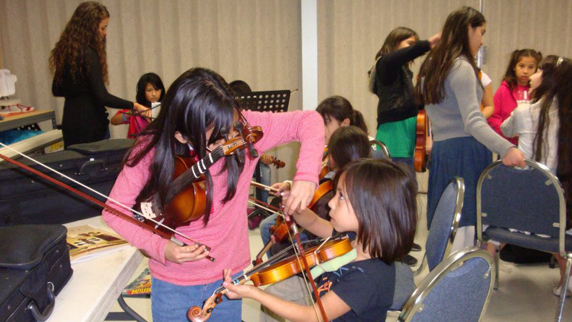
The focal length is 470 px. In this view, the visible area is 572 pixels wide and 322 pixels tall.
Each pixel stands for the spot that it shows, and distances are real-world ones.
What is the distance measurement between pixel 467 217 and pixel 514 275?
2.33ft

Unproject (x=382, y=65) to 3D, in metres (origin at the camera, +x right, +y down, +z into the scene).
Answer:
(0.51, -0.51, 2.53)

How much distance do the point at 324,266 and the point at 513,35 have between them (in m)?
4.12

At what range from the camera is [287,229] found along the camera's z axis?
5.38 ft

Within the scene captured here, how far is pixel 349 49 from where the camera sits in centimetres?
446

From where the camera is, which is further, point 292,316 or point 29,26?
point 29,26

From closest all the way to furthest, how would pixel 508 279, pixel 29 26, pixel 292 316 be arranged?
pixel 292 316, pixel 508 279, pixel 29 26

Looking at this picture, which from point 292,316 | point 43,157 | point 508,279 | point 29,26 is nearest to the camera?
point 292,316

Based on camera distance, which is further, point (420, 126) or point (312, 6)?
point (312, 6)

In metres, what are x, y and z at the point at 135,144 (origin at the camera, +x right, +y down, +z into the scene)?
(-0.39, -0.04, 1.23)

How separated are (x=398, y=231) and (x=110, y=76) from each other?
3750mm

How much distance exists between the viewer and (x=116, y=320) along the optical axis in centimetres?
224

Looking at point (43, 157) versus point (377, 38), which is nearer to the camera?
point (43, 157)

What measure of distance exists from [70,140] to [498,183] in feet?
8.09

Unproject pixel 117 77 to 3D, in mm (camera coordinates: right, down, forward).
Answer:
(-1536, -760, 4320)

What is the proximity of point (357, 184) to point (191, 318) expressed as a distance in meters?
0.51

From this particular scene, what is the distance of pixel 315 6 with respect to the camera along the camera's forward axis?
4387 millimetres

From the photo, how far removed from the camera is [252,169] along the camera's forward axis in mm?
1375

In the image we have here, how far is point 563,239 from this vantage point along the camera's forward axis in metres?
1.91

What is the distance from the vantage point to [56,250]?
1159 millimetres

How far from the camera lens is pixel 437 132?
89.7 inches

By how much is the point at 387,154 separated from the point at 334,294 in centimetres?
128

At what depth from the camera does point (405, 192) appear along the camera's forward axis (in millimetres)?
1200
